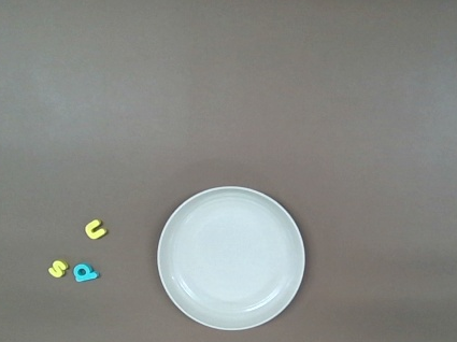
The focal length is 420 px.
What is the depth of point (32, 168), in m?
0.576
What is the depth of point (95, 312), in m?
0.604
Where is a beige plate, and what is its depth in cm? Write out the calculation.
Pixel: (231, 257)
Edges: (157, 258), (304, 258)
Span in pixels = 304 - 157 = 147 px
Real span ~ 19.9 cm
Depth = focal length * real span / span in pixels = 420 * 19.9 / 147 = 56.9 cm
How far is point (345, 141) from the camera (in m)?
0.552
